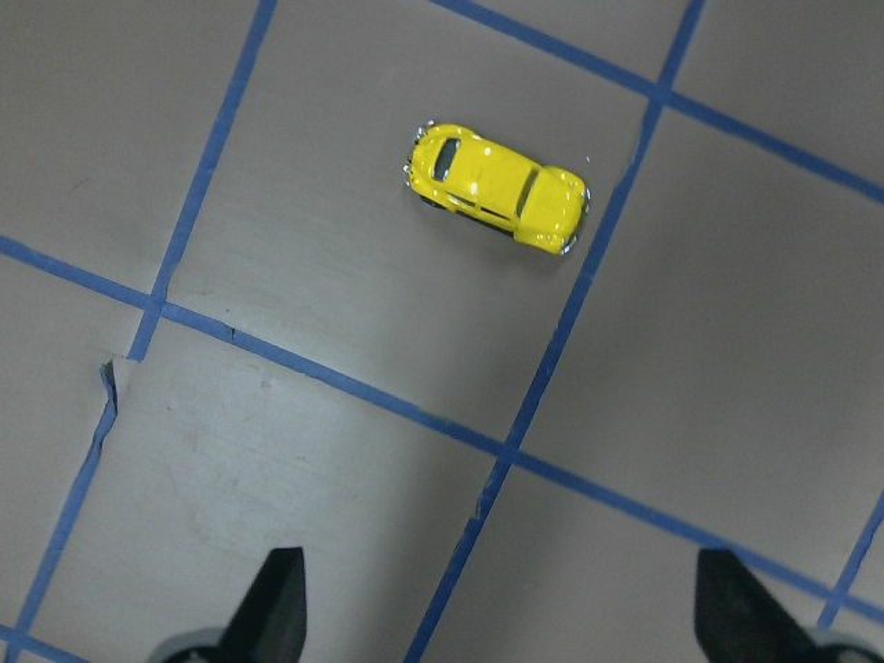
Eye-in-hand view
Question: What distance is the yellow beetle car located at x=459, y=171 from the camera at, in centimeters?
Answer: 37 cm.

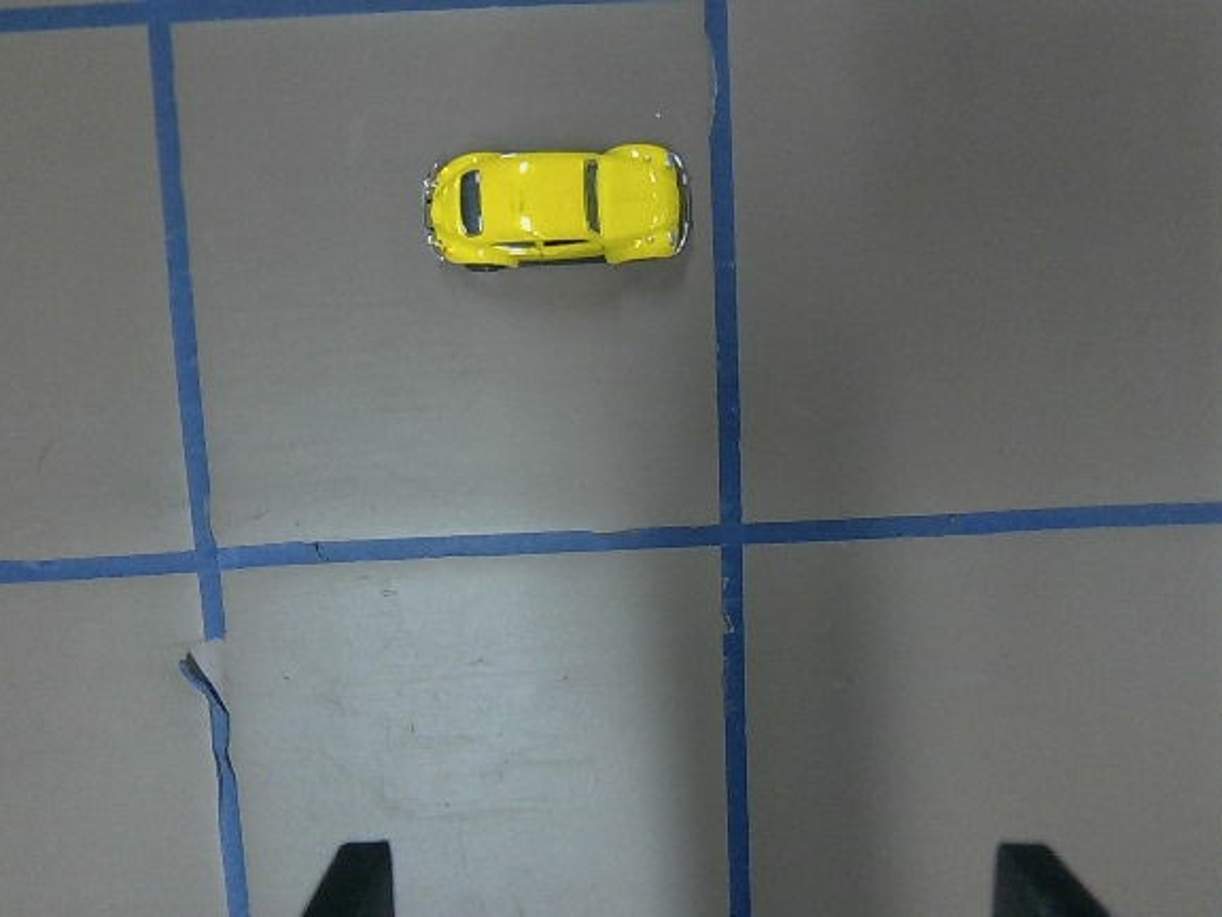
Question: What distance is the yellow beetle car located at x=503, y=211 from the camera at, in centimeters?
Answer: 41 cm.

